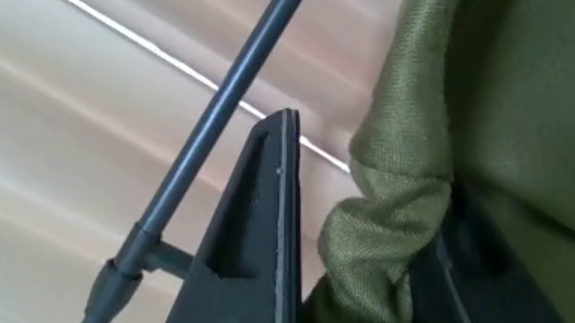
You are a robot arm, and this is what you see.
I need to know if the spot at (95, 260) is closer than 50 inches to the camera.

Yes

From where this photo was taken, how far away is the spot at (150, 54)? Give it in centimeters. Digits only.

57.6

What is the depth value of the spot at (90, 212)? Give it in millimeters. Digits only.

595

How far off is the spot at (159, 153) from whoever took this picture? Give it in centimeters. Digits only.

63.0

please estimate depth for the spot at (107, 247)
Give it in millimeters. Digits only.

616

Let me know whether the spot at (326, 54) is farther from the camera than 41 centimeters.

Yes

